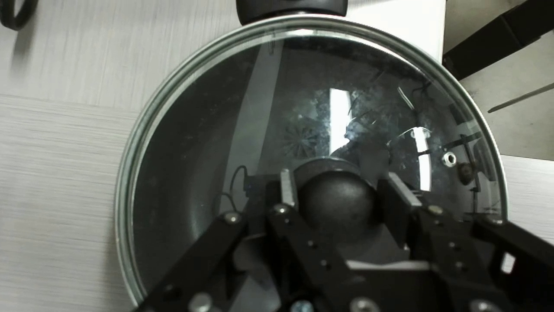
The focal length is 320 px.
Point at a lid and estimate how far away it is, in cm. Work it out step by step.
Location: (308, 89)
Opposite edges: (119, 180), (468, 96)
Size in the image = sqrt((468 - 119)^2 + (180 - 96)^2) = 359 px
True size ≈ 21.8 cm
Distance from the camera = focal length * true size / size in the image = 320 * 21.8 / 359 = 19.4 cm
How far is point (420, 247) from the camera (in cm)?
11.6
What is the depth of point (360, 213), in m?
0.157
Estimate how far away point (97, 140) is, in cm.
31.8
